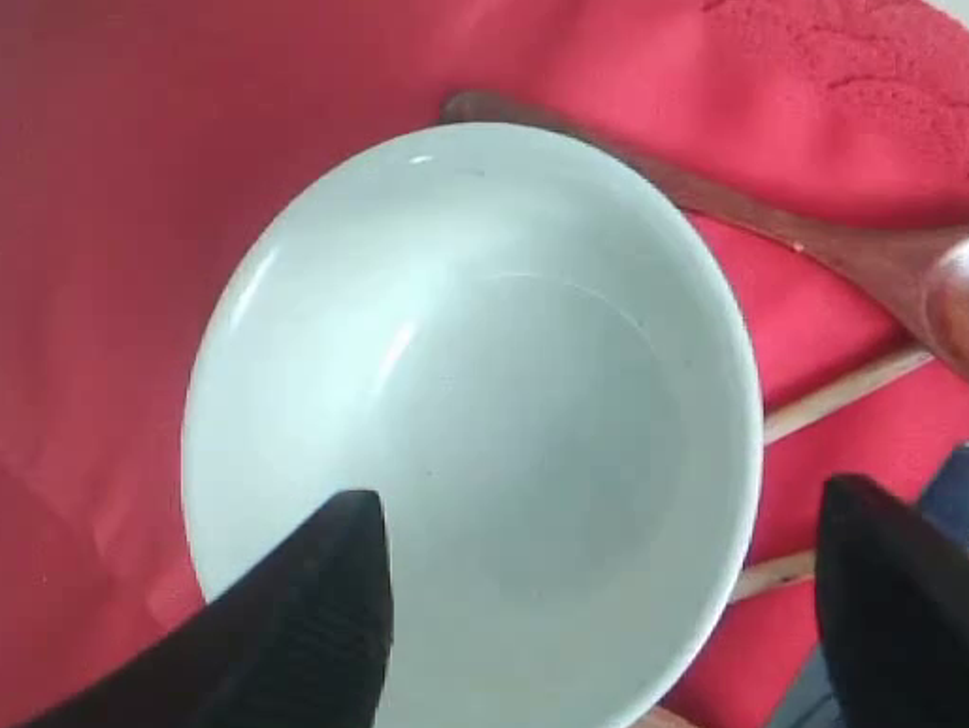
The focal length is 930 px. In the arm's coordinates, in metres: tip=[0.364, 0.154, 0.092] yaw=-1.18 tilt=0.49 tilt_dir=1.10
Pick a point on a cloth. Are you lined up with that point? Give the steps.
Cloth: at (202, 42)
Going straight down, the gripper lands at: (696, 469)
Offset right in the image ≈ -0.158 m
Offset up in the image ≈ 0.106 m
Image right, in the arm's axes = (cos(yaw), sin(yaw)) = (cos(-1.18), sin(-1.18)) = (0.381, -0.925)
Image up, in the arm's axes = (-sin(yaw), cos(yaw)) = (0.925, 0.381)
Move = offset right × image right + offset up × image up = -0.158 × (0.381, -0.925) + 0.106 × (0.925, 0.381) = (0.038, 0.187) m
New position = tip + move = (0.364, 0.154) + (0.038, 0.187) = (0.402, 0.341) m
Length of the move = √(0.038² + 0.187²) = 0.191 m
Lined up (within 0.02 m)? 0.191 ≥ 0.02, so no
